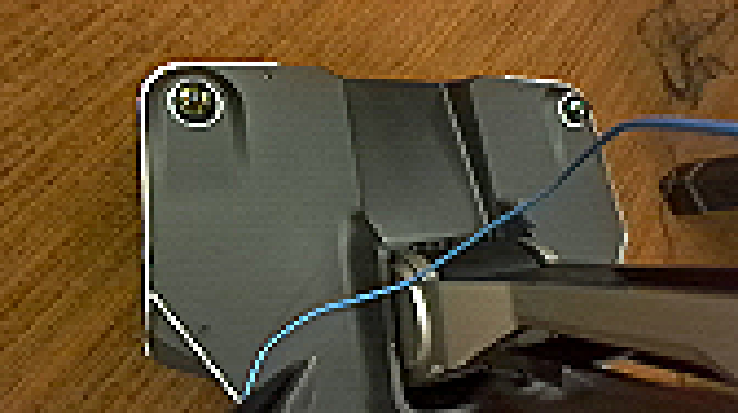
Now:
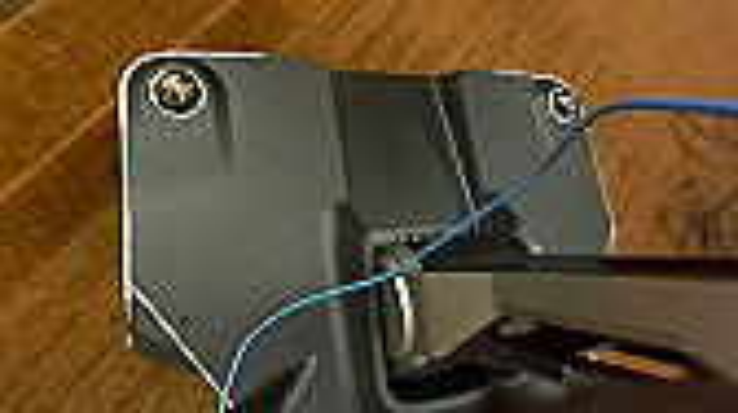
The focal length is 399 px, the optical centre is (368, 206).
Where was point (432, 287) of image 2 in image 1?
[450, 297]
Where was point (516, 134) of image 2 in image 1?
[528, 141]
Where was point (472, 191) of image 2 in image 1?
[485, 200]
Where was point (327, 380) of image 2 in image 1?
[342, 388]
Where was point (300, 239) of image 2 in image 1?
[316, 248]
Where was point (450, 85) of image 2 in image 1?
[462, 94]
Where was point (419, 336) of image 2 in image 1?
[436, 345]
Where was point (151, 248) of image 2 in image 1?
[170, 257]
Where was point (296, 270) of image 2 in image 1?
[312, 278]
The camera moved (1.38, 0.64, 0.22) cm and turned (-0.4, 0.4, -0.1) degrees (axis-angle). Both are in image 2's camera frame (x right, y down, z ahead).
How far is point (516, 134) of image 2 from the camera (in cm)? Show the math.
Match in image 1: (528, 141)
Lens distortion: small
Corrected for the turn = (528, 141) rotated by (0.4, -0.4, 0.1) degrees = (525, 139)
Parallax in x = 525 - 516 = 9 px, too small to triangulate
Estimated depth ~ 59.4 cm
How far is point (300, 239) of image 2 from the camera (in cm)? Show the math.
Match in image 1: (316, 248)
Lens distortion: small
Corrected for the turn = (316, 248) rotated by (0.4, -0.4, 0.1) degrees = (313, 245)
Parallax in x = 313 - 300 = 13 px
Pixels from centre = 313 - 368 = -55 px
Depth = (focal length * move right - pixels from centre * move ahead) / parallax = (399 * 1.38 - (-55) * 0.22) / 13 = (550.62 - (-12.1)) / 13 = 562.72 / 13 = 43.3 cm
